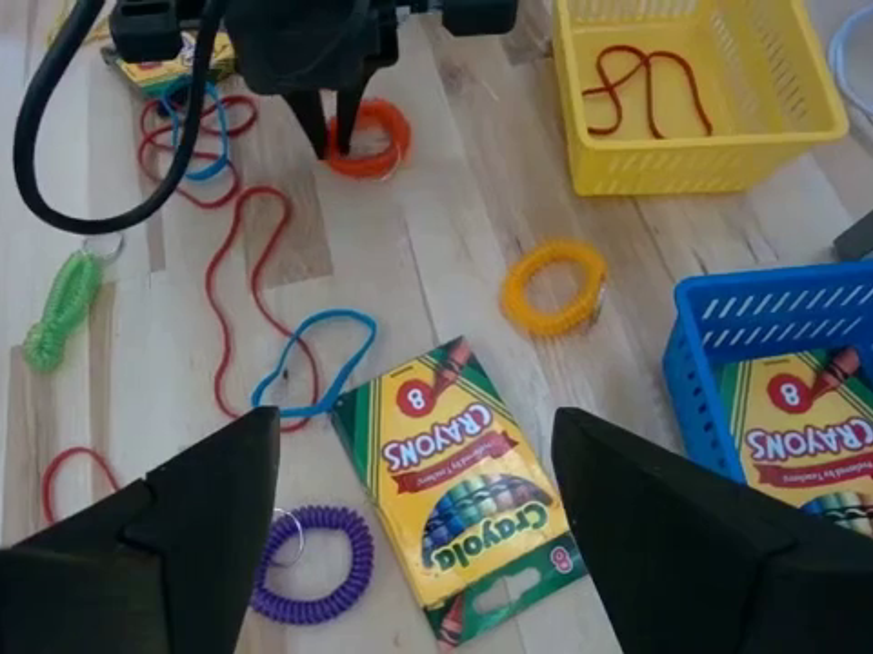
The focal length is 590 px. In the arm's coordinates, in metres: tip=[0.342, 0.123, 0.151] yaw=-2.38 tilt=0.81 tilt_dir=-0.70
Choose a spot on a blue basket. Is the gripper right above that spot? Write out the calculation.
Blue basket: at (862, 306)
Spot straight below the gripper: (425, 529)
Offset right in the picture ≈ 0.185 m
Offset up in the picture ≈ 0.082 m
Picture right, in the arm's axes = (cos(yaw), sin(yaw)) = (cos(-2.38), sin(-2.38)) = (-0.724, -0.690)
Picture up, in the arm's axes = (-sin(yaw), cos(yaw)) = (0.690, -0.724)
Move = offset right × picture right + offset up × picture up = 0.185 × (-0.724, -0.690) + 0.082 × (0.690, -0.724) = (-0.077, -0.187) m
Target = tip + move = (0.342, 0.123) + (-0.077, -0.187) = (0.265, -0.064) m
Length of the move = √((-0.077)² + (-0.187)²) = 0.202 m
Lined up (within 0.02 m)? 0.202 ≥ 0.02, so no
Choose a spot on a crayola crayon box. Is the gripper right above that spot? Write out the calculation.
Crayola crayon box: at (462, 493)
Spot straight below the gripper: (425, 529)
Offset right in the picture ≈ 0.017 m
Offset up in the picture ≈ 0.015 m
Picture right, in the arm's axes = (cos(yaw), sin(yaw)) = (cos(-2.38), sin(-2.38)) = (-0.724, -0.690)
Picture up, in the arm's axes = (-sin(yaw), cos(yaw)) = (0.690, -0.724)
Move = offset right × picture right + offset up × picture up = 0.017 × (-0.724, -0.690) + 0.015 × (0.690, -0.724) = (-0.002, -0.023) m
Target = tip + move = (0.342, 0.123) + (-0.002, -0.023) = (0.340, 0.100) m
Length of the move = √((-0.002)² + (-0.023)²) = 0.023 m
Lined up (within 0.02 m)? 0.023 ≥ 0.02, so no
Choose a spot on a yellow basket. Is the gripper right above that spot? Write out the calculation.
Yellow basket: at (746, 42)
Spot straight below the gripper: (425, 529)
Offset right in the picture ≈ 0.186 m
Offset up in the picture ≈ 0.248 m
Picture right, in the arm's axes = (cos(yaw), sin(yaw)) = (cos(-2.38), sin(-2.38)) = (-0.724, -0.690)
Picture up, in the arm's axes = (-sin(yaw), cos(yaw)) = (0.690, -0.724)
Move = offset right × picture right + offset up × picture up = 0.186 × (-0.724, -0.690) + 0.248 × (0.690, -0.724) = (0.036, -0.308) m
Target = tip + move = (0.342, 0.123) + (0.036, -0.308) = (0.378, -0.185) m
Length of the move = √(0.036² + (-0.308)²) = 0.310 m
Lined up (within 0.02 m)? 0.310 ≥ 0.02, so no
